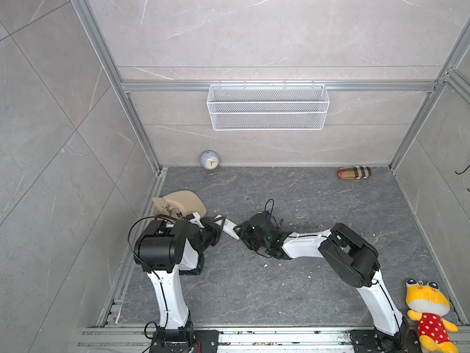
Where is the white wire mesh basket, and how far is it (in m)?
(226, 111), 0.953 m
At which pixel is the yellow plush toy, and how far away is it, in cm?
(427, 305), 76.6 cm
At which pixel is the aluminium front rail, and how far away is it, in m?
(93, 342), 0.763 m
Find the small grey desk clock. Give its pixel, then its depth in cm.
(209, 160), 116.1 cm
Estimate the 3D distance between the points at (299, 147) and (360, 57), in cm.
44.0
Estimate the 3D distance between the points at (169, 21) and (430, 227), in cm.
122.4
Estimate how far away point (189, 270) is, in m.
0.757
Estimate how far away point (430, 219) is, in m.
1.025
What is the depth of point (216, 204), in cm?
108.7
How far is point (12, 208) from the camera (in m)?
0.555
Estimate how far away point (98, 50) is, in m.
0.820
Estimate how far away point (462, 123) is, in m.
0.855
